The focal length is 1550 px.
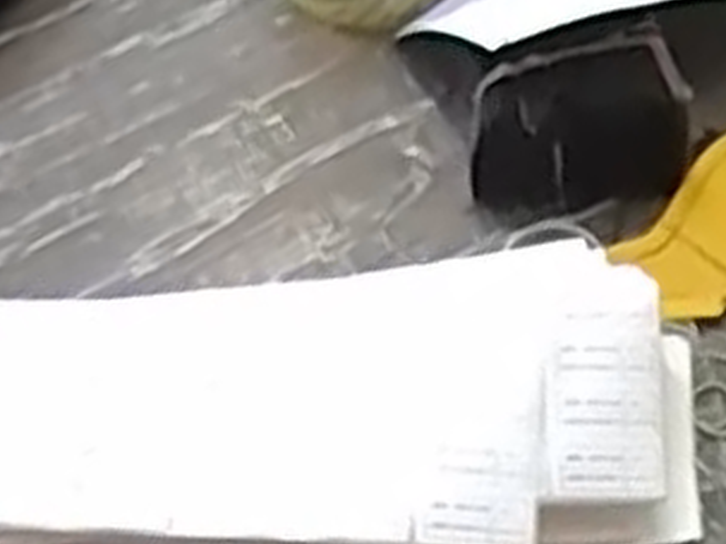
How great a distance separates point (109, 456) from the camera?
561mm

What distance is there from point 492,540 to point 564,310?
8.9 centimetres

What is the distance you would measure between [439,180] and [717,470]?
0.550 feet

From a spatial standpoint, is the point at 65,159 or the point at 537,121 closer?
the point at 537,121

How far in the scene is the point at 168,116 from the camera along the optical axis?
2.210ft

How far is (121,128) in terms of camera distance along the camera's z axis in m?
0.675

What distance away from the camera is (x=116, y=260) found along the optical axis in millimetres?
642

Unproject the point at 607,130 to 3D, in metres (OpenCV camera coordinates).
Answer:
(0.096, -0.055, 0.603)

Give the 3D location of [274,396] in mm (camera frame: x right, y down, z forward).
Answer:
(-32, 45, 560)

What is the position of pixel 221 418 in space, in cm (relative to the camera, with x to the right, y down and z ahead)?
(-5.1, 5.3, 56.0)

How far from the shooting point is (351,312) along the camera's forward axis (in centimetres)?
57.5

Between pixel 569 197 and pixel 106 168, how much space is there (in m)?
0.196

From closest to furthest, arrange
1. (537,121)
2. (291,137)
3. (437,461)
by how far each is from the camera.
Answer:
(437,461), (537,121), (291,137)

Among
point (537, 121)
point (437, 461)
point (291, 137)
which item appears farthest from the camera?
point (291, 137)

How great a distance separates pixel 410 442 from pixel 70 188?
0.205 metres

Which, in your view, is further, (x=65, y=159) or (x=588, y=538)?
(x=65, y=159)

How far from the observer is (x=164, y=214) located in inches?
25.74

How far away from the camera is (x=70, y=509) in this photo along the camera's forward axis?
553mm

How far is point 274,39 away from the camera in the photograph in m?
0.691

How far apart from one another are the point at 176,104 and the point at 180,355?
0.472 ft

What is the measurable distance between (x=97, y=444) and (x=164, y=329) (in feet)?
0.165

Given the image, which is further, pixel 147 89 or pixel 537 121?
pixel 147 89

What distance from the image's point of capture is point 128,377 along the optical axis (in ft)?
1.894
